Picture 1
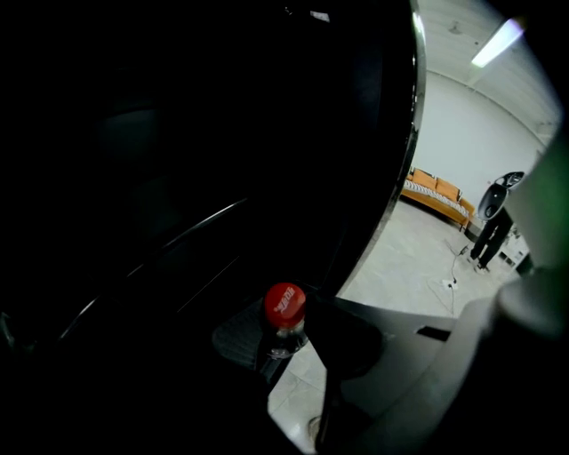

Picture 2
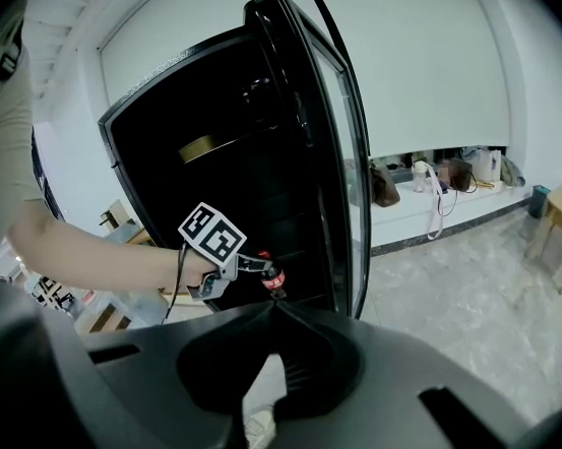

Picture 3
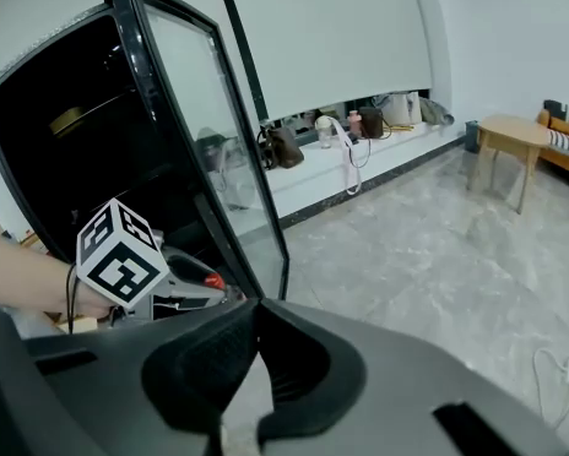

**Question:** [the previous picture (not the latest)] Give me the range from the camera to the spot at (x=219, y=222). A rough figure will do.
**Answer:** From where the picture was taken, the spot at (x=219, y=222) is about 22 cm away.

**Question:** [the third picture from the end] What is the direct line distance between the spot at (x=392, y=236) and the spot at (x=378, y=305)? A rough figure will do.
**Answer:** Taking depth into account, the spot at (x=392, y=236) and the spot at (x=378, y=305) are 89 cm apart.

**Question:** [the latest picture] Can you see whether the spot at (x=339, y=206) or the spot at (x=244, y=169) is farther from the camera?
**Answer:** Between the spot at (x=339, y=206) and the spot at (x=244, y=169), the one lying at greater depth is the spot at (x=339, y=206).

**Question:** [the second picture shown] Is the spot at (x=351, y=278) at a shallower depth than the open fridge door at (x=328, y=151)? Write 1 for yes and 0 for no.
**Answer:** 0

